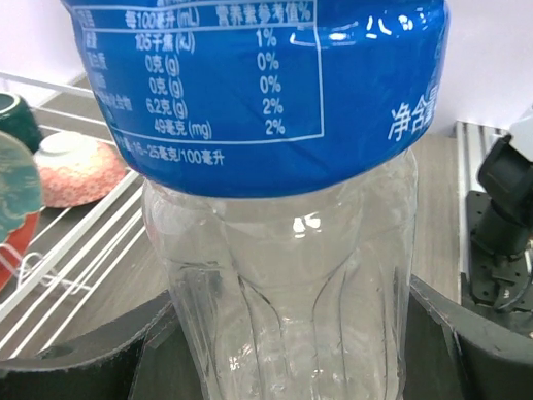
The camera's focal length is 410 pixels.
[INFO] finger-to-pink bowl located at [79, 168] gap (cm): 43.5
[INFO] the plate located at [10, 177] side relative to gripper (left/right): left
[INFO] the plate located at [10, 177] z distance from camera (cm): 35.9
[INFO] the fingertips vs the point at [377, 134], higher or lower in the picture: lower
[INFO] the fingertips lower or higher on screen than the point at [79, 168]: lower
